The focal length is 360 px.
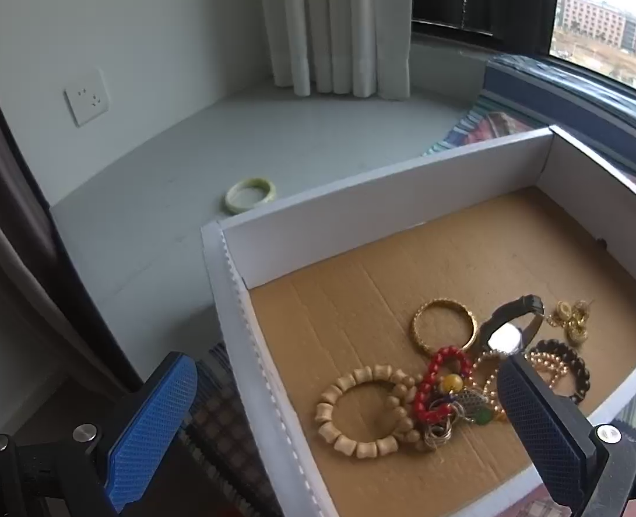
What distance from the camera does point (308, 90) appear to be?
84.0cm

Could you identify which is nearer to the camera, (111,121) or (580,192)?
(580,192)

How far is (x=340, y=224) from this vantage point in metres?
0.429

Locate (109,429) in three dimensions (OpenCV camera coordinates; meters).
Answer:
(-0.052, 0.042, 0.071)

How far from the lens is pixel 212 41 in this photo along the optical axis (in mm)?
800

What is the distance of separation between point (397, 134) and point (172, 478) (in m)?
1.147

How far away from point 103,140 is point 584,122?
1096 mm

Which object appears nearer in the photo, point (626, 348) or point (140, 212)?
point (626, 348)

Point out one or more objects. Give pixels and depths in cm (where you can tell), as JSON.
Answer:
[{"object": "wooden bead bracelet", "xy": [357, 419]}, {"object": "white cardboard box", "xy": [255, 363], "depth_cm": 24.9}, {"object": "red bead bracelet", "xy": [438, 381]}, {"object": "gold bangle", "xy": [444, 326]}, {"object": "grey ledge", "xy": [161, 194], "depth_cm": 63.2}, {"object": "pale green bangle", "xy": [250, 194]}]

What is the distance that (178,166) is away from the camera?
69.4cm

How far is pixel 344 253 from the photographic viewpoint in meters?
0.458

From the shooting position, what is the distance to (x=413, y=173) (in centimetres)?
41.6

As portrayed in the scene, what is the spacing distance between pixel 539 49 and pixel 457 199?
0.561m

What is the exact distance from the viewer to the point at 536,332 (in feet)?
1.045

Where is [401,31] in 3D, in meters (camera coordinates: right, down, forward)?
(0.170, -0.488, 0.646)

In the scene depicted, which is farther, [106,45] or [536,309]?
[106,45]

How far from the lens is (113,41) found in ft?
2.055

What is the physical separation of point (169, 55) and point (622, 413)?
3.590ft
